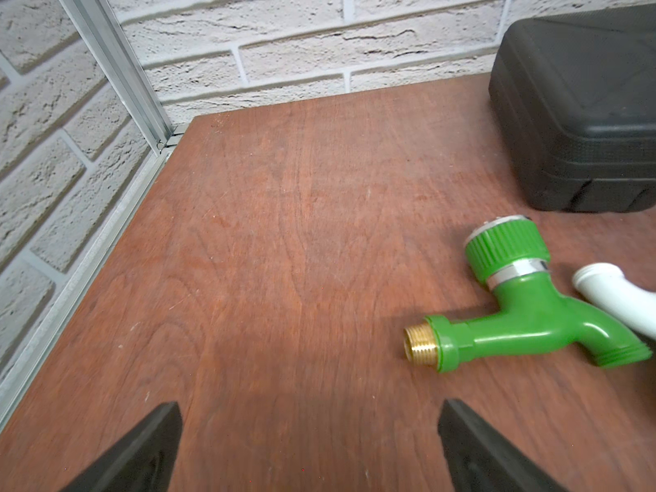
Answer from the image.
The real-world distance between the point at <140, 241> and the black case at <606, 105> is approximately 39.2 centimeters.
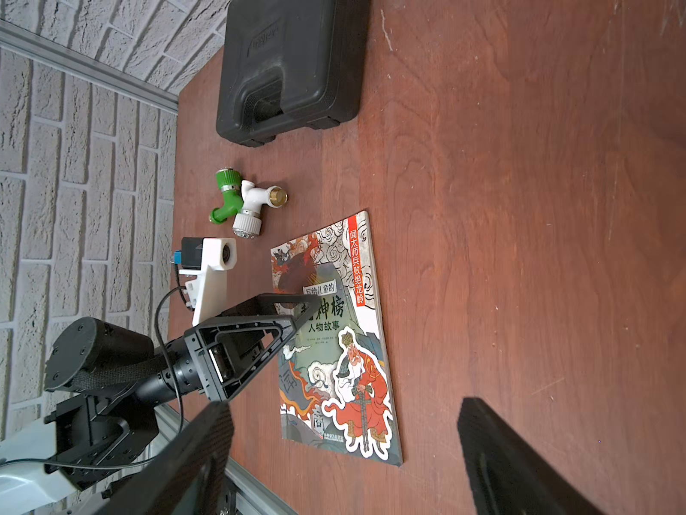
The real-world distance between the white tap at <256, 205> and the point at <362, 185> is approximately 18.8 centimeters.
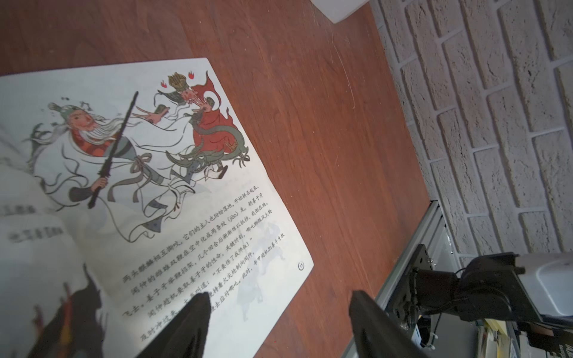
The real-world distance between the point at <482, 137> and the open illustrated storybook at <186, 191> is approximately 62.3 centimeters.
